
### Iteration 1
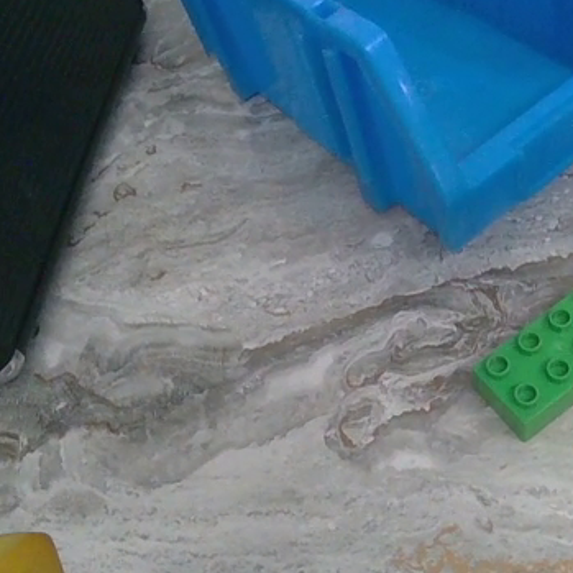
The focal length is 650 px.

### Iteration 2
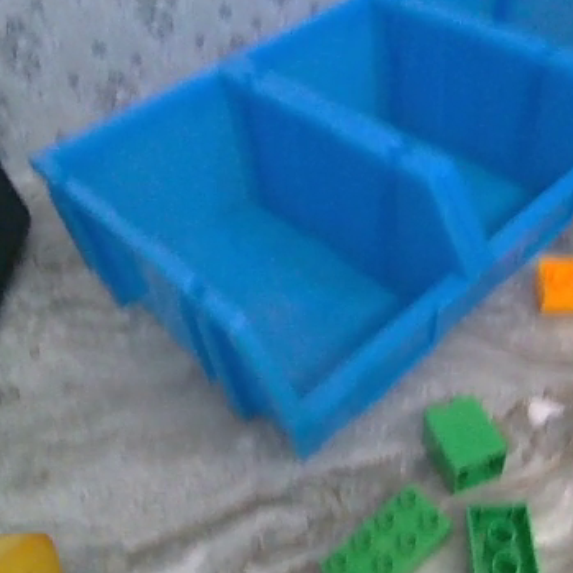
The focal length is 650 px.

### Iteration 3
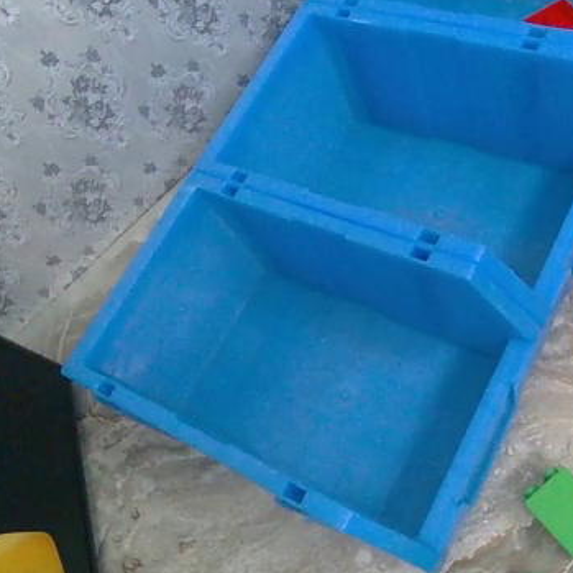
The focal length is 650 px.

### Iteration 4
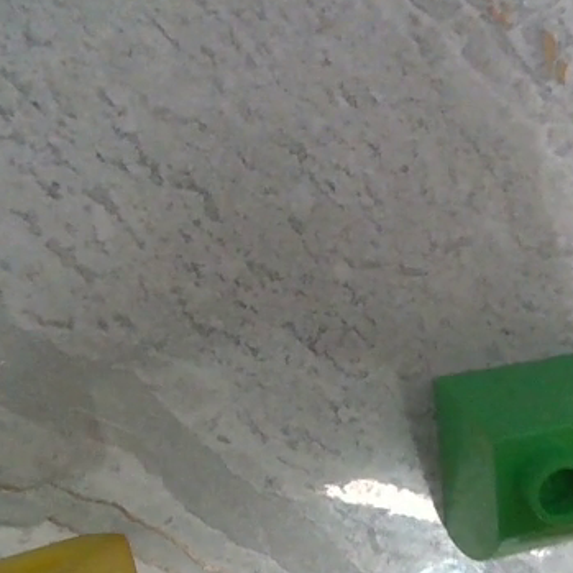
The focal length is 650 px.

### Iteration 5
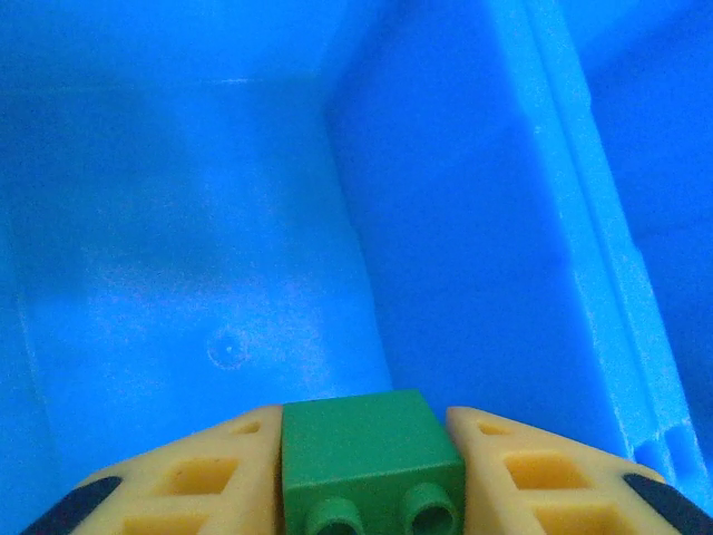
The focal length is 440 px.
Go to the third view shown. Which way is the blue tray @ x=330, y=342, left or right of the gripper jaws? Left.
